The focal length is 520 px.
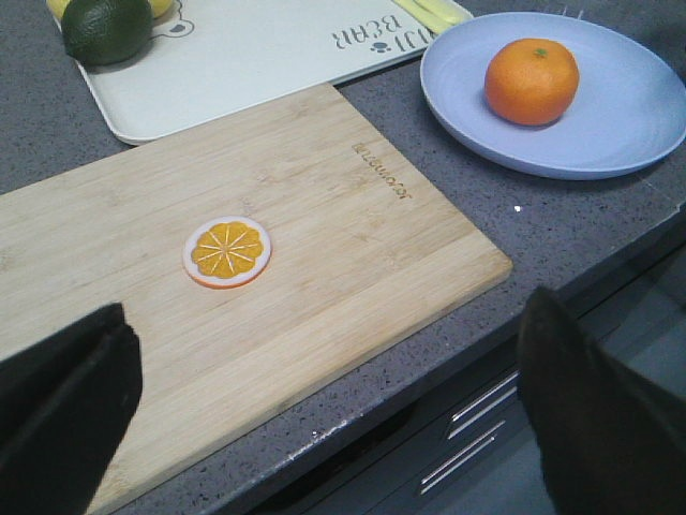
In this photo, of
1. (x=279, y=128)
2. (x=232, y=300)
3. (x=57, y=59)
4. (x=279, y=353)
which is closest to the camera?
(x=279, y=353)

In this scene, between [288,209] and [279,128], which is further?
[279,128]

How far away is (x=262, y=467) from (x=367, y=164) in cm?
22.5

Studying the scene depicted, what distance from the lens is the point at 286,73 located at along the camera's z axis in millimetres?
501

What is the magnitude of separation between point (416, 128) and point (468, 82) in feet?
0.260

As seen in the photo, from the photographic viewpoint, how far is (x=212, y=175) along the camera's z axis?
396 mm

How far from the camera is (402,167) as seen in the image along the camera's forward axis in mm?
401

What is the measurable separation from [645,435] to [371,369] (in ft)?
0.818

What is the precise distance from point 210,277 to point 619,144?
0.344m

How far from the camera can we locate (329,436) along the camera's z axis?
0.288m

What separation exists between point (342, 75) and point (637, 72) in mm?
270

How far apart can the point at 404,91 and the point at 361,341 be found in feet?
0.883

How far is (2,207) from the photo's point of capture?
1.213ft

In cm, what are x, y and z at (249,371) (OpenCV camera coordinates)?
(-5.4, 7.8, 29.8)

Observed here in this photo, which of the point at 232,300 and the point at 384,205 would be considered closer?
the point at 232,300

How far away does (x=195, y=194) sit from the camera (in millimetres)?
382

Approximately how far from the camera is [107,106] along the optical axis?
0.465 m

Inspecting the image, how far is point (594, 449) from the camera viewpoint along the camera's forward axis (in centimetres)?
7.8

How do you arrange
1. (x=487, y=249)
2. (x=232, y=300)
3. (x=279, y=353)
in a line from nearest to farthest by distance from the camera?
(x=279, y=353) < (x=232, y=300) < (x=487, y=249)

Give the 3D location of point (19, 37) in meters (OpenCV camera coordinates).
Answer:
(-0.330, -0.200, 0.539)

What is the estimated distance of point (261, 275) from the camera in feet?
1.111

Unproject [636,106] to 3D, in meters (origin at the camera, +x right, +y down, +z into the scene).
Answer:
(0.257, -0.111, 0.466)
